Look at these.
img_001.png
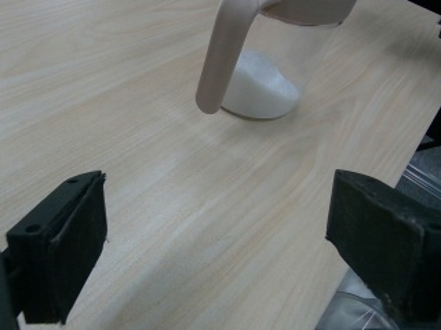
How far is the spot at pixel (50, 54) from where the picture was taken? Close to 21.6 centimeters.
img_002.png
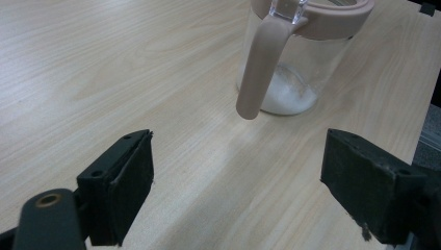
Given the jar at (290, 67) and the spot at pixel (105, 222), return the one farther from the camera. The jar at (290, 67), by depth.
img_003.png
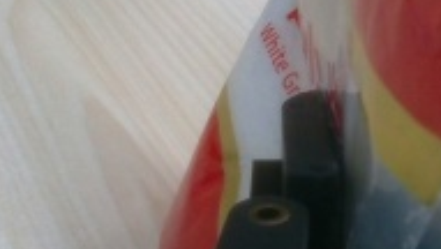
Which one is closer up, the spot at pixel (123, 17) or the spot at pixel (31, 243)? The spot at pixel (31, 243) is nearer.
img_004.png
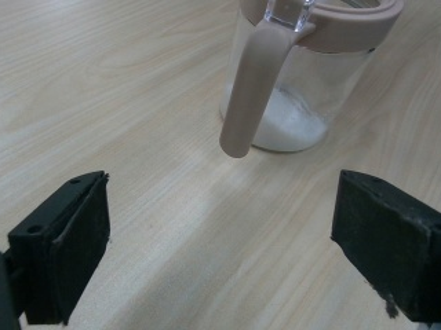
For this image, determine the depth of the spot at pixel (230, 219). It's about 16.7 centimeters away.
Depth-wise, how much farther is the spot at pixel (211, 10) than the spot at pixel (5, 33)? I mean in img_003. Roughly 7.5 centimeters farther from the camera.
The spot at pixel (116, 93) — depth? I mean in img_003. Looks like 22.9 centimeters.
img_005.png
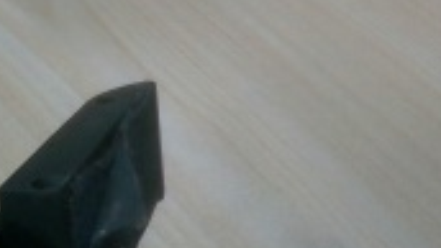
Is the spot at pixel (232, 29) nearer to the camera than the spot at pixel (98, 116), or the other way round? Going with the spot at pixel (98, 116).
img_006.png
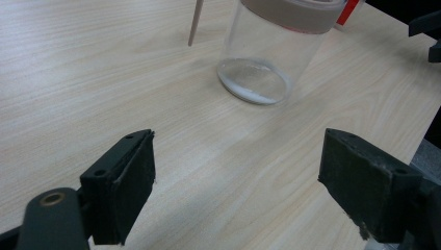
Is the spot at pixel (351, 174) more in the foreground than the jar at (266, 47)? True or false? true
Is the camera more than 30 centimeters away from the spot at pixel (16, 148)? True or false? false
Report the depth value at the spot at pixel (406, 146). 22.2 centimeters from the camera.
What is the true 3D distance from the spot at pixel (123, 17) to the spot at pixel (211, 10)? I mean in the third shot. About 5.9 centimeters.
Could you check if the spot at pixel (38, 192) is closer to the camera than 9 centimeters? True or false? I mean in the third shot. false
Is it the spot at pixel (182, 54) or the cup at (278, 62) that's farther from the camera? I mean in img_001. Probably the spot at pixel (182, 54).
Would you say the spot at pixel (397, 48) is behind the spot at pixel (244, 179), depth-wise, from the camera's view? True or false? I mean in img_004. true
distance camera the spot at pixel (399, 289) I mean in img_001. Its depth is about 7.2 centimeters.
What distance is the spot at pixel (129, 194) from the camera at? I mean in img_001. Estimated at 16.3 centimeters.
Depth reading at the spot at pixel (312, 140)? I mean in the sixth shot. About 19.9 centimeters.
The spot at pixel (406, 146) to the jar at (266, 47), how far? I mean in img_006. 17.7 centimeters or so.
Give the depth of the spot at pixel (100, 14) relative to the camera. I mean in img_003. Roughly 26.4 centimeters.
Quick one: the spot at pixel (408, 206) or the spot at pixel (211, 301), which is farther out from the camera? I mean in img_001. The spot at pixel (211, 301) sits farther back.
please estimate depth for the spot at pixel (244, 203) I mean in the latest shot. Its depth is about 14.7 centimeters.
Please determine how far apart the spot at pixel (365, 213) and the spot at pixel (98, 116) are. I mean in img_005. About 8.7 centimeters apart.
